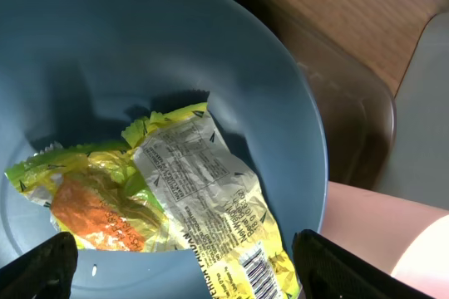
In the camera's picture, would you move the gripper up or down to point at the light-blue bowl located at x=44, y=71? I'd say up.
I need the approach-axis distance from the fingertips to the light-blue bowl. It's 1.9 inches.
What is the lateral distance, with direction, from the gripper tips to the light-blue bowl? Roughly 2.4 inches left.
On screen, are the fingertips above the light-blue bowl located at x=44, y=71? No.
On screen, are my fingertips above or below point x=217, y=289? The fingertips appear above point x=217, y=289 in the photo.
